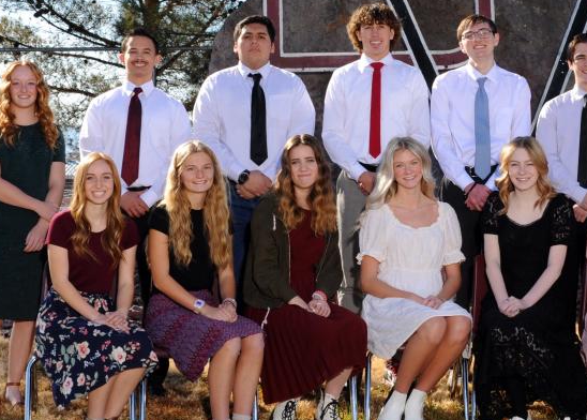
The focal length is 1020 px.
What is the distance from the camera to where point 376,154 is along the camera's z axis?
504 cm

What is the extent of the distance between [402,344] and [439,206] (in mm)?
686

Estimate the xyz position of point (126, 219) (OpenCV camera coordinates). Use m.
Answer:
(-0.72, 0.04, 4.51)

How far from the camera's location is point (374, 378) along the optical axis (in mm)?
5495

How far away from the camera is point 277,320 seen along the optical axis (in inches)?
175

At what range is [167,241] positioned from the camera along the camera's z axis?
4.46m

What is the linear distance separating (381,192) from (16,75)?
5.71 feet

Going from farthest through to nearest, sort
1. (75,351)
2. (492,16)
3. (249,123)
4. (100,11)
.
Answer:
(100,11)
(492,16)
(249,123)
(75,351)

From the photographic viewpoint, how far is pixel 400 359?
4.70 m

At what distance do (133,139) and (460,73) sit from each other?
1655 mm

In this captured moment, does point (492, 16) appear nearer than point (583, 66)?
No

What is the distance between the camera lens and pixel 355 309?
224 inches

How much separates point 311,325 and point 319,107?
3.75 metres

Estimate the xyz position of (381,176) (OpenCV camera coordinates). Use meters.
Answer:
(0.41, -0.16, 4.66)

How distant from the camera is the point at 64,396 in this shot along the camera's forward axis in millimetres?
4141

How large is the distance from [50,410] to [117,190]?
111cm

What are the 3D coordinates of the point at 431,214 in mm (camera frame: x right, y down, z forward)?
(634, 23, 4660)

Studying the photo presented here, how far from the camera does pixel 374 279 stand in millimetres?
4615

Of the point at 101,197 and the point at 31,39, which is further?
the point at 31,39

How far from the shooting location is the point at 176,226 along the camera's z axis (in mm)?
4460

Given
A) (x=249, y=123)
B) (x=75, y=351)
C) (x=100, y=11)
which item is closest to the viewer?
(x=75, y=351)

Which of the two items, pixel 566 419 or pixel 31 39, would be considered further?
pixel 31 39

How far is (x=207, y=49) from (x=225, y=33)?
8.32ft
